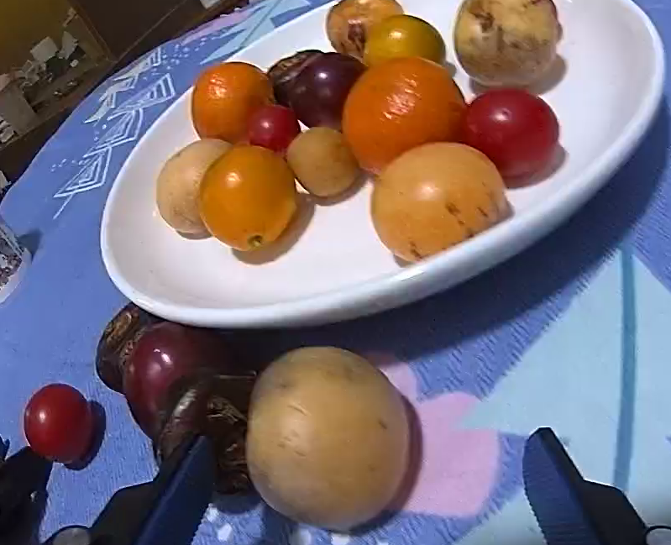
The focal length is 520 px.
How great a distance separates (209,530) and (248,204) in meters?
0.109

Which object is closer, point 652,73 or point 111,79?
point 652,73

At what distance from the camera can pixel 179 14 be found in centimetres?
123.7

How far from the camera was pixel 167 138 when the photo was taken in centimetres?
27.5

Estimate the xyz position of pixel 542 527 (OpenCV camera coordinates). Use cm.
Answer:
(4.2, 5.2, 9.0)

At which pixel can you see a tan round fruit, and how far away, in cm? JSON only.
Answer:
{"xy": [327, 436], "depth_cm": 10.7}

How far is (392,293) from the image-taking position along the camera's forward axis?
0.124 metres

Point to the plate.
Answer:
(620, 100)

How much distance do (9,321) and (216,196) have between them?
219 millimetres

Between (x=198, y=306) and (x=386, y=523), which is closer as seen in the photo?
(x=386, y=523)

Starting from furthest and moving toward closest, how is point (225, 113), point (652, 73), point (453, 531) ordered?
point (225, 113), point (652, 73), point (453, 531)

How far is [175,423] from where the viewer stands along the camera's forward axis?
125mm

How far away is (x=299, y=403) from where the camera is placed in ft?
0.364

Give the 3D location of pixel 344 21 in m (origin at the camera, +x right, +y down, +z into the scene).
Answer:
(0.003, -0.136, 0.257)

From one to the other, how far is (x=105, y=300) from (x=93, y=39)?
3.487 ft

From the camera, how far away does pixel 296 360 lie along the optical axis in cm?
12.1

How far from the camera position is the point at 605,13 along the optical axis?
0.185m

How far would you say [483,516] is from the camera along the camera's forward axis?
11.2 cm

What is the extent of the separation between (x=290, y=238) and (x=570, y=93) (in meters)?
0.129
